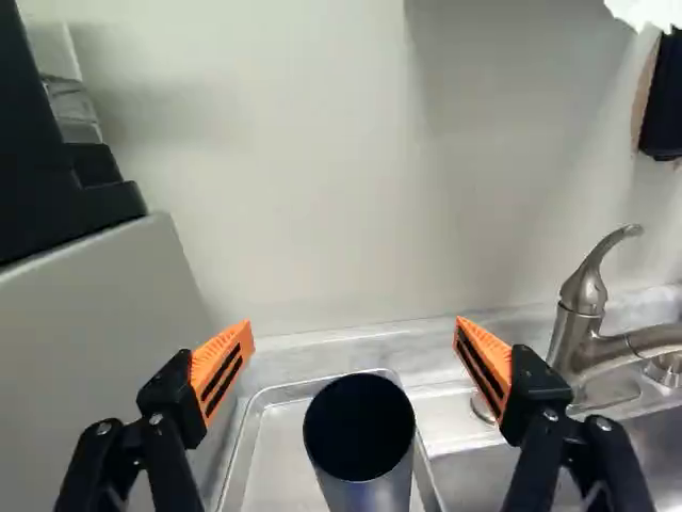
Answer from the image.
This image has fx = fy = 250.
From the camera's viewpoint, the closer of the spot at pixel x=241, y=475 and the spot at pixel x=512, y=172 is the spot at pixel x=241, y=475.
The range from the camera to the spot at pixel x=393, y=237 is 380 mm.
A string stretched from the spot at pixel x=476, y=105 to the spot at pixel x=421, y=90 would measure 75 mm.
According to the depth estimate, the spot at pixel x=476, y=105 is 320 mm from the camera.
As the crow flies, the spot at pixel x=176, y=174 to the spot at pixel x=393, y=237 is 300 mm.
